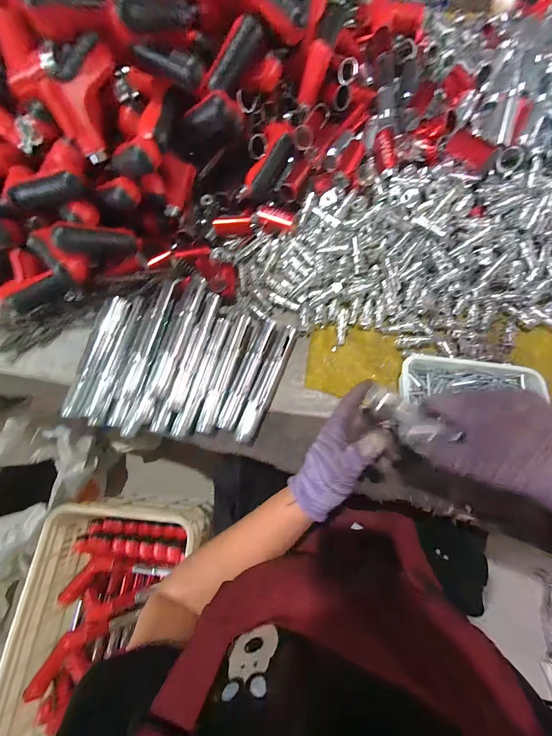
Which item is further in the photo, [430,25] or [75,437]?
[75,437]

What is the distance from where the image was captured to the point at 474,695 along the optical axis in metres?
0.178

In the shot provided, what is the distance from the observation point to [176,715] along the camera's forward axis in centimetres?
16.1

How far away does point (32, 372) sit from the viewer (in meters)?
0.420

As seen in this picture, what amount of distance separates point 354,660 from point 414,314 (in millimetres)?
390

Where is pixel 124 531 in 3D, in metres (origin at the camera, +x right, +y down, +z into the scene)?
(-0.388, 0.419, 0.693)

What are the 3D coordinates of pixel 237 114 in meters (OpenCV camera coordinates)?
(-0.058, -0.378, 0.402)

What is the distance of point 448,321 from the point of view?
0.404 metres

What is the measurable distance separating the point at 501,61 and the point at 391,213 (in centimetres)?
28.6

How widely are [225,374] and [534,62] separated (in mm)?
633

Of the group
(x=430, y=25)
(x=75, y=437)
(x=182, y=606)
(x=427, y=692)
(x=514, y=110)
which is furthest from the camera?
(x=75, y=437)

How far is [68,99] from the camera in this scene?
33.3 centimetres

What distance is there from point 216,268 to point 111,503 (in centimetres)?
67.2

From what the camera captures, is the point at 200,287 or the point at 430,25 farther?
the point at 430,25

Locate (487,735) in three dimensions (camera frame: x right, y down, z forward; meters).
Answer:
(0.124, 0.215, 0.158)

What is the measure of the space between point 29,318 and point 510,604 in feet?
4.618

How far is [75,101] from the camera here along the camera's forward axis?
1.112ft

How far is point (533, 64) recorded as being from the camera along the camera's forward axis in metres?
0.392

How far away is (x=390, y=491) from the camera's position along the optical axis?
0.347 metres

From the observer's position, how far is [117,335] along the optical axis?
0.387 metres

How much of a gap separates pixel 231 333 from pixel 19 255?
339mm

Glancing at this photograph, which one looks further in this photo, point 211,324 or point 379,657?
point 211,324

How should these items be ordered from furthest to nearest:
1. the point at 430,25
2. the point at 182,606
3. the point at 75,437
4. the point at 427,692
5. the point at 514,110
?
the point at 75,437 > the point at 430,25 > the point at 514,110 > the point at 182,606 > the point at 427,692
